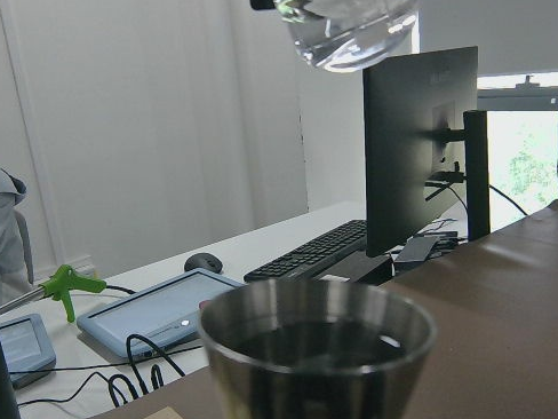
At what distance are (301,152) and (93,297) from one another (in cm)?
135.7

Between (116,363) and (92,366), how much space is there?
57 millimetres

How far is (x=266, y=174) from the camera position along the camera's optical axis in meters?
2.516

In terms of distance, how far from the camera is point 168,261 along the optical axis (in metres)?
1.341

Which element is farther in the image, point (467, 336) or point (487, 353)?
point (467, 336)

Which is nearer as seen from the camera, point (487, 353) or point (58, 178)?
point (487, 353)

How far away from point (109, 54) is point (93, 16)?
0.173m

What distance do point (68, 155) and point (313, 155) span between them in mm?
1110

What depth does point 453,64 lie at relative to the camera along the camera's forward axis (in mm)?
1062

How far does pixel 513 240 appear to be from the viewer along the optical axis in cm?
96.8

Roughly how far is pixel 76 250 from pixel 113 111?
67.5 centimetres

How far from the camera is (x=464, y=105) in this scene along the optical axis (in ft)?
3.649

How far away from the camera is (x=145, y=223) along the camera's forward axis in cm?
266.3

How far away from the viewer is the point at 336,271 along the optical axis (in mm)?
998

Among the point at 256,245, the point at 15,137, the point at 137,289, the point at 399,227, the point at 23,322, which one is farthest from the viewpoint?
the point at 15,137

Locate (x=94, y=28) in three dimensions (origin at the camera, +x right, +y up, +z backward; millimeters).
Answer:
(-832, 817, -2372)

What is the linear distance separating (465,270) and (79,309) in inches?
30.02

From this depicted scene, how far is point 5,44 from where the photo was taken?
2.159 meters

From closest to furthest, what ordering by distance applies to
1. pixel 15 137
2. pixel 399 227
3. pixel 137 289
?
pixel 399 227, pixel 137 289, pixel 15 137

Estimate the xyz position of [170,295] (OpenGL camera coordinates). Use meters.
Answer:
(-0.217, -0.174, -1.060)

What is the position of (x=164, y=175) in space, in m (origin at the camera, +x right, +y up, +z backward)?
(-0.585, 0.172, -2.688)

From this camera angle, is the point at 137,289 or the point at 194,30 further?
the point at 194,30

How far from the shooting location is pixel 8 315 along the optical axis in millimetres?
1053
